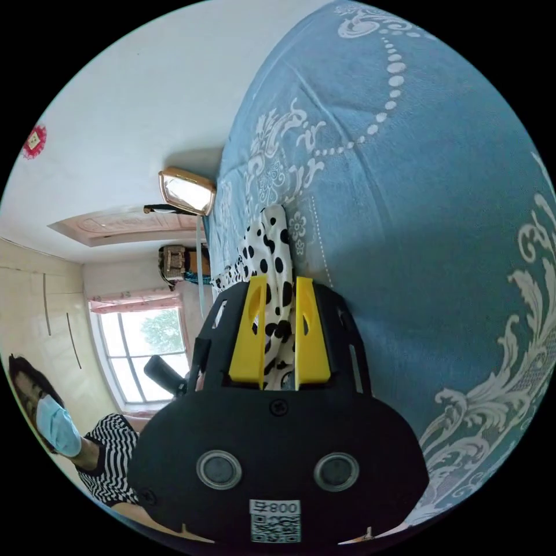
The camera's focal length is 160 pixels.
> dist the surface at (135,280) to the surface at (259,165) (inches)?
Estimated: 155.8 inches.
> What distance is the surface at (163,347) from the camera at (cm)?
Roughly 321.7 centimetres.
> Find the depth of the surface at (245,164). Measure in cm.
Looks like 39.8 centimetres.
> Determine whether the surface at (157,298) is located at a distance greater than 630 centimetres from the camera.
no
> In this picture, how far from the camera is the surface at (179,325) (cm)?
Depth: 336.6 centimetres.
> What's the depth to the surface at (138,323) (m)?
Approximately 2.909 metres.
